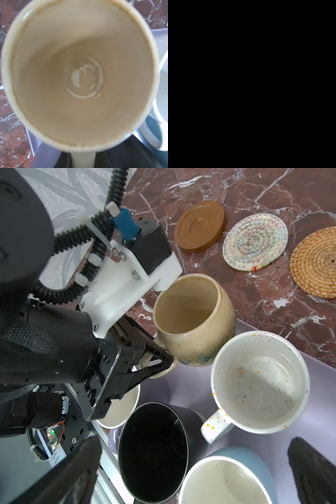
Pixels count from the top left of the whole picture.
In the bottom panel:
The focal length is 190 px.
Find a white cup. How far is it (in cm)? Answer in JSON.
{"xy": [258, 384], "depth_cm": 26.1}
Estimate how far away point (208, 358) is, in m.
0.225
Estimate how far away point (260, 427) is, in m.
0.170
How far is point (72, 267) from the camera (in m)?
0.593
